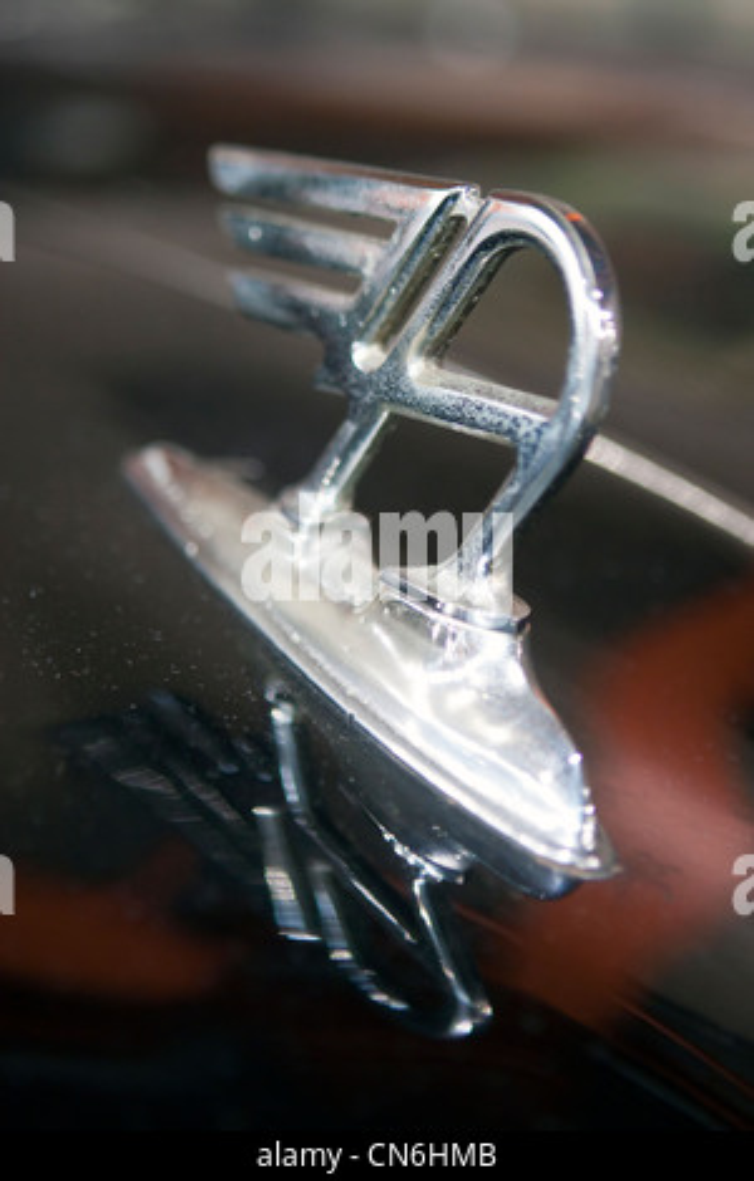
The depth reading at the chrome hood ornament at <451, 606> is 29 centimeters.
